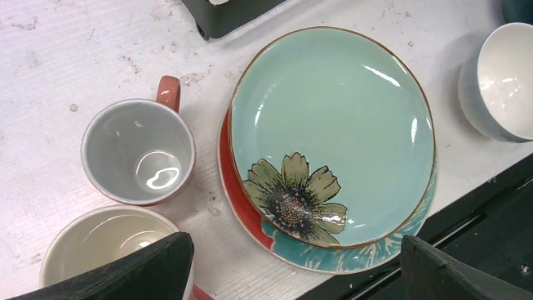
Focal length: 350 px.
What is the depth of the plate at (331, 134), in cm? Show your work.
Real span ≈ 19.7 cm
Edge pixels: (331, 28), (331, 247)
Apparent span = 247 - 28 = 219 px
Depth = focal length · real span / apparent span = 350 · 19.7 / 219 = 31.5 cm
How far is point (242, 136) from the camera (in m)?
0.30
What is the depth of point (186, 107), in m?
0.32
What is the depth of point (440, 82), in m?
0.39
